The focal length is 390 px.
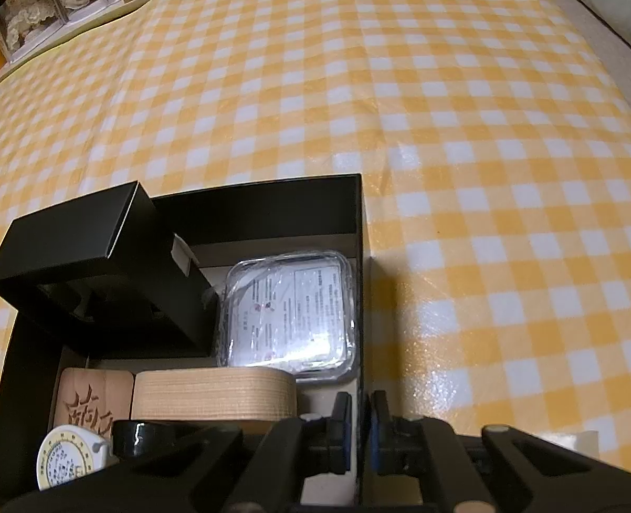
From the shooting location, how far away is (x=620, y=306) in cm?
19.1

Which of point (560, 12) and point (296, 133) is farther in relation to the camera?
point (560, 12)

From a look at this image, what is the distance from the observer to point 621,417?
0.16 m

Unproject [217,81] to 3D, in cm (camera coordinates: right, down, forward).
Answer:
(-10.5, -18.3, 37.0)

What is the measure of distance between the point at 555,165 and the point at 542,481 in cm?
26.4

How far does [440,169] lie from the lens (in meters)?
0.27

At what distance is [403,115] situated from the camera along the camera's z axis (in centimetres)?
29.7

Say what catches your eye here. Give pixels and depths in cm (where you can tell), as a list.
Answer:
- small black box (93, 265): 14.9 cm
- round tape measure (66, 459): 16.4 cm
- tan tape roll (213, 394): 17.0 cm
- carved wooden block (93, 399): 20.2 cm
- open black box (361, 265)
- clear plastic case (292, 317)

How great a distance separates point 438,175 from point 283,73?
0.632ft

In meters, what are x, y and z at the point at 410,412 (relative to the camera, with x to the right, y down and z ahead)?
(0.048, 0.081, 0.186)

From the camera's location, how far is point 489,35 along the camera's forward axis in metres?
0.34

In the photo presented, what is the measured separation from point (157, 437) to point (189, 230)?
125 millimetres

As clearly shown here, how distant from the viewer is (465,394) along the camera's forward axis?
7.31 inches

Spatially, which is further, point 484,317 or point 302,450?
point 484,317

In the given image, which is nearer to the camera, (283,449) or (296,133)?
(283,449)

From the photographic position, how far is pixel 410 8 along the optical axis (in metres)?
0.39

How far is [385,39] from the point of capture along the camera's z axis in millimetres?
354

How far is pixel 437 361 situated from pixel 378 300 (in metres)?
0.05
